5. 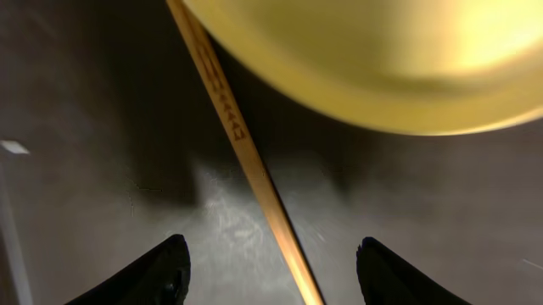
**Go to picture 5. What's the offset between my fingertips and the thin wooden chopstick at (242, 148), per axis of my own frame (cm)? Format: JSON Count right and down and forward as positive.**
{"right_cm": -1.0, "down_cm": -3.0, "forward_cm": 1.8}

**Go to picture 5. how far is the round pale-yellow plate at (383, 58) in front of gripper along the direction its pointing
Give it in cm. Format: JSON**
{"result_cm": 2.7}

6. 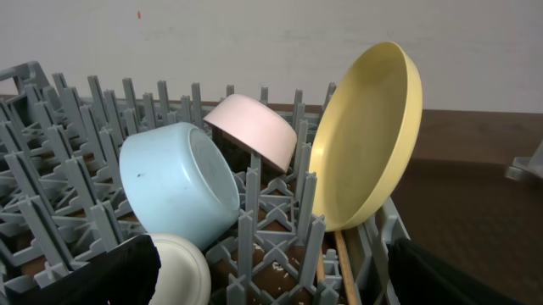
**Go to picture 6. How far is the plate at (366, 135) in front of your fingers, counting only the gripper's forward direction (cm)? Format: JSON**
{"result_cm": 18.6}

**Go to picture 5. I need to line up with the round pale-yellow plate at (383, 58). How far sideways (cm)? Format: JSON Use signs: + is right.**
{"right_cm": 3.8}

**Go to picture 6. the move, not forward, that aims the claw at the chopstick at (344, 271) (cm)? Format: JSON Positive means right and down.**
{"right_cm": 6.4, "down_cm": 13.1}

